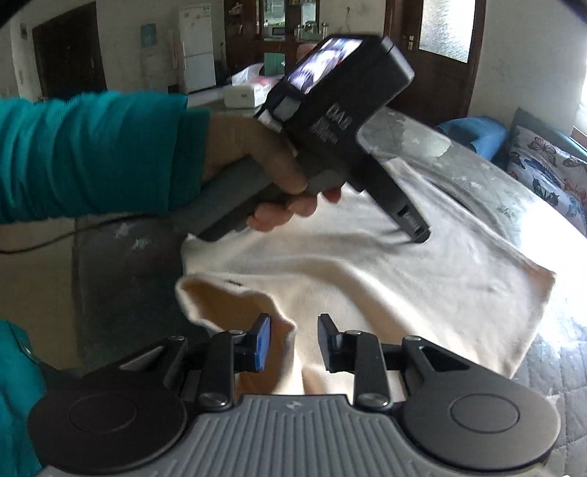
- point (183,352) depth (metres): 0.08
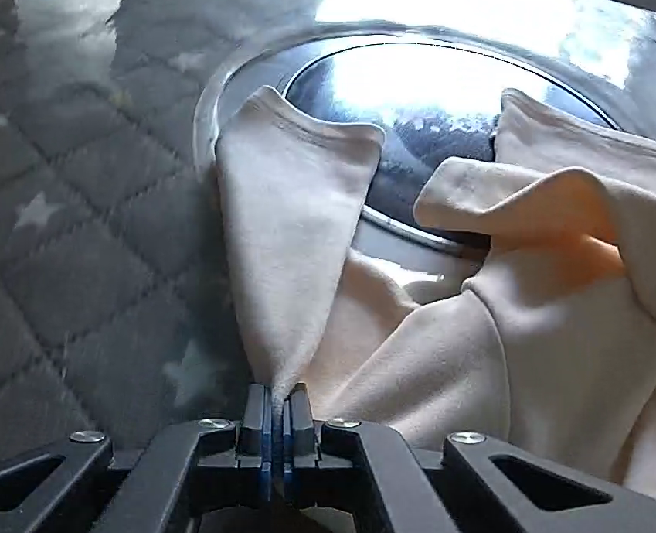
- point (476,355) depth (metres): 0.18
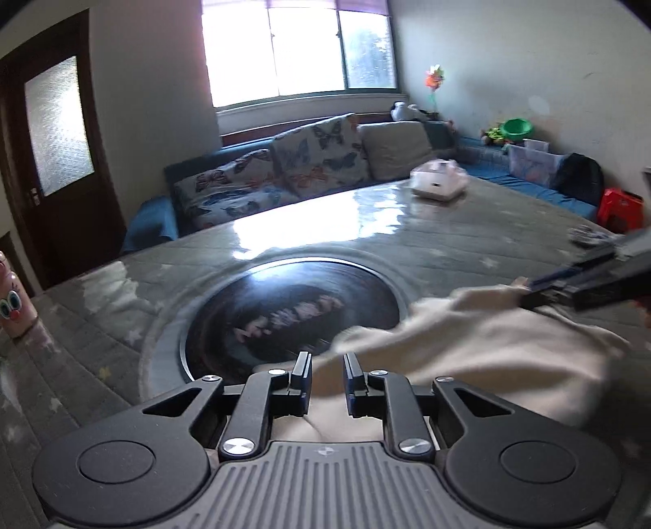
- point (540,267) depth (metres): 0.32
